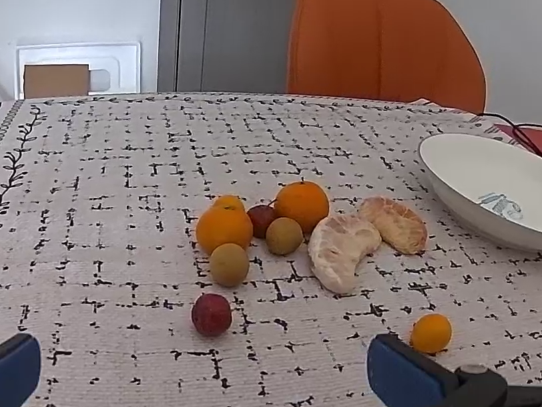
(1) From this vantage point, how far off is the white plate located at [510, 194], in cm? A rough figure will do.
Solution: The white plate located at [510, 194] sits about 46 cm away.
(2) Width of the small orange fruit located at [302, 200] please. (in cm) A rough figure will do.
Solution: Looks like 4 cm.
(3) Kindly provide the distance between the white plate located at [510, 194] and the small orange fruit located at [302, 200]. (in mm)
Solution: That's roughly 264 mm.
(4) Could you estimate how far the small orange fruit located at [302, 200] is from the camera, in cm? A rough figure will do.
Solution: The small orange fruit located at [302, 200] sits about 37 cm away.
